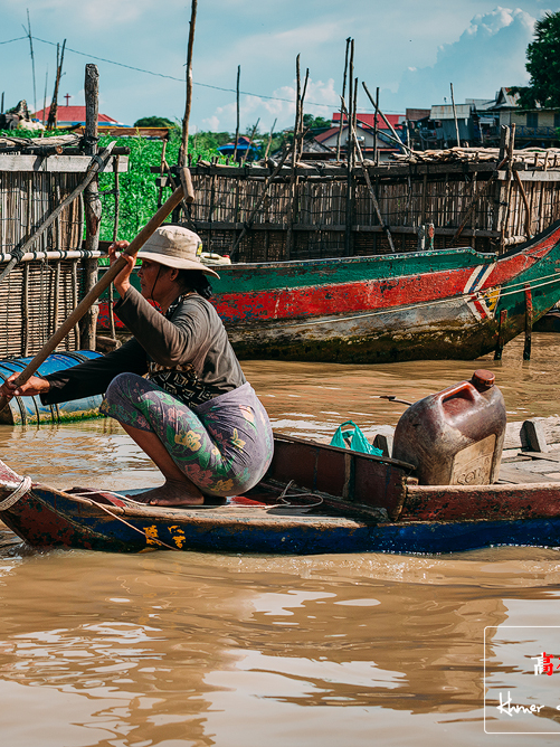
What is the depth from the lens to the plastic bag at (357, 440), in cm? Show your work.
Edge pixels: (331, 440), (384, 453)
True span across the line of sight: about 31.8 cm
Span in pixels = sqrt((384 - 331)^2 + (453 - 440)^2) = 55 px
Focal length: about 1000 px
Distance = focal length * true span / span in pixels = 1000 * 31.8 / 55 = 578.2 cm
